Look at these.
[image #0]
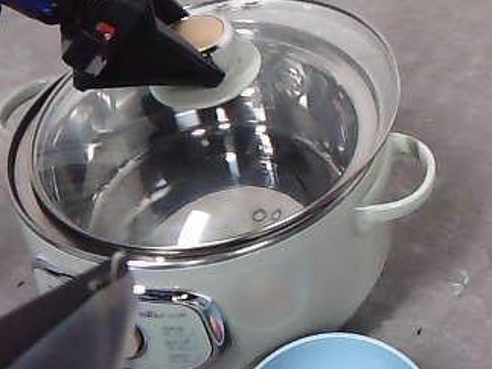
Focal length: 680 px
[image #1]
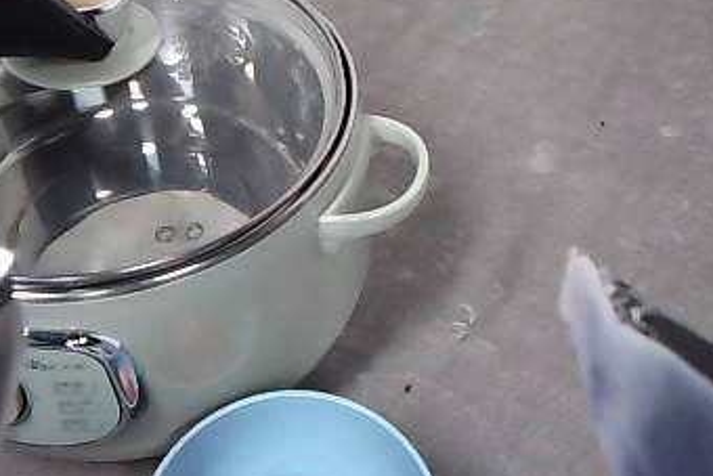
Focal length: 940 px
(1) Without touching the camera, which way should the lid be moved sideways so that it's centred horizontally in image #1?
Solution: right
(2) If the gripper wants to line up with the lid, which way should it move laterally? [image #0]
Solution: left
